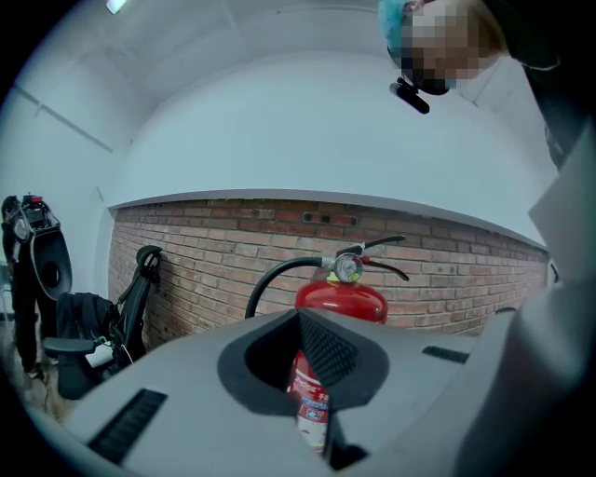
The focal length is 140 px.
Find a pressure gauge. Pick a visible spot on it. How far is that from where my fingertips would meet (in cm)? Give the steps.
Where the fingertips would meet: at (305, 303), depth: about 11.0 cm
Pressure gauge: at (348, 268), depth: about 16.8 cm
Forward = object depth - fingertip depth = 16.8 - 11.0 = 5.8 cm
Right of the fingertips: about 5.8 cm
Down from the fingertips: about -1.6 cm
Distance = sqrt(forward^2 + right^2 + down^2) = sqrt(5.8^2 + 5.8^2 + (-1.6)^2) = 8.4 cm
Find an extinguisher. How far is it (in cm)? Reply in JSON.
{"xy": [333, 289], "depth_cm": 16.3}
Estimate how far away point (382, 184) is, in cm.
43.2
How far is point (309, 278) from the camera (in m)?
0.556
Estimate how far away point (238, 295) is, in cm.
58.5
